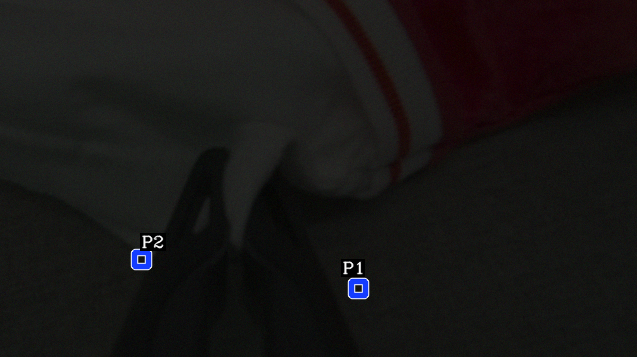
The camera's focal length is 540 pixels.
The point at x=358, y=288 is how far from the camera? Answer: 0.11 meters
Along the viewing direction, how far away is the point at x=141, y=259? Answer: 0.11 meters
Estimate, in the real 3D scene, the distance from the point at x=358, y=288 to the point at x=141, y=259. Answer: 0.04 meters
